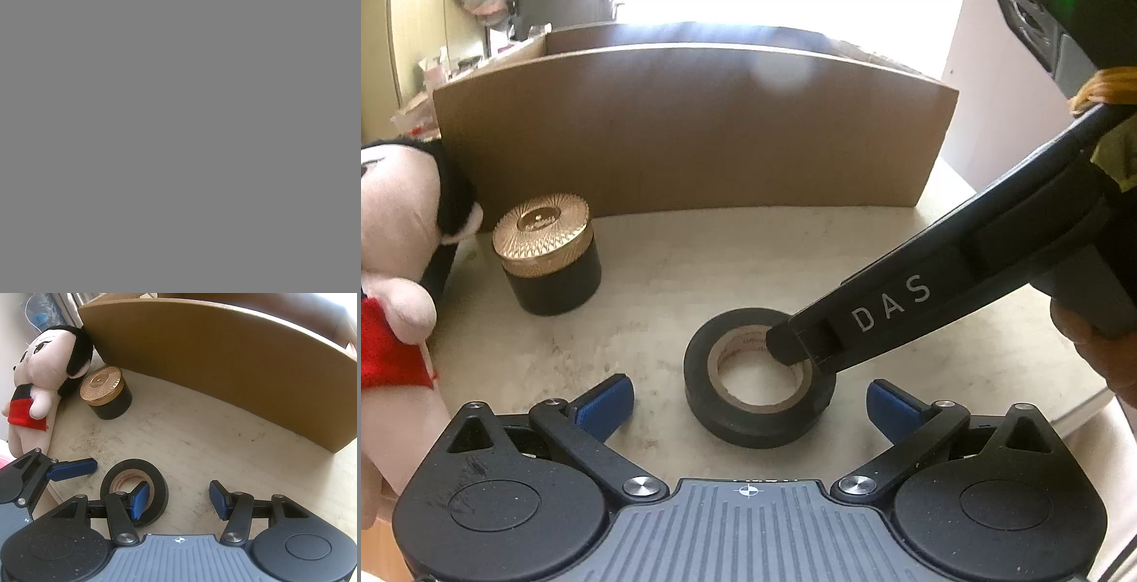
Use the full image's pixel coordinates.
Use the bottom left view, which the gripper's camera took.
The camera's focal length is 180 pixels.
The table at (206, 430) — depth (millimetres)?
Maybe 193 millimetres.
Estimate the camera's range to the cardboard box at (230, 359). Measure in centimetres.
Maybe 15.2 centimetres.
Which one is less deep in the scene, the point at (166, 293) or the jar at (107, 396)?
Should be the jar at (107, 396).
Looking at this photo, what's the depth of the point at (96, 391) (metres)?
Estimated at 0.190 metres.
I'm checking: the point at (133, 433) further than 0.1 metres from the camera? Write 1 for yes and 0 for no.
1
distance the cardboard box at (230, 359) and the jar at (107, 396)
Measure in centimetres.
13.6 centimetres
